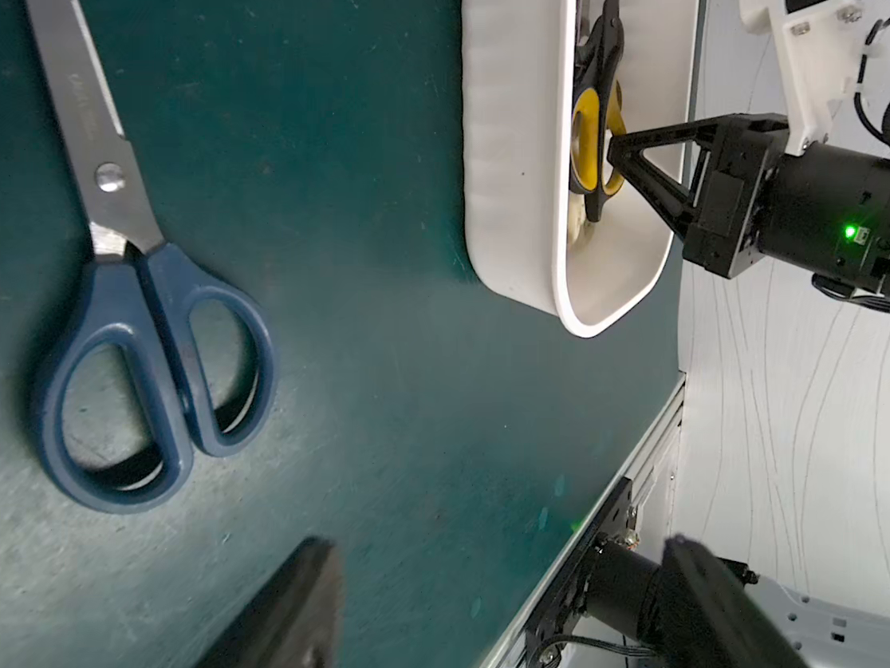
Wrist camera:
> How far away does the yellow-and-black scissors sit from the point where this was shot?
12.0 inches.
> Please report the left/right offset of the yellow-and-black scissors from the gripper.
Right by 2.1 inches.
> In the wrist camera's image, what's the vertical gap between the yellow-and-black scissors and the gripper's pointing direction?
Up by 2.1 inches.
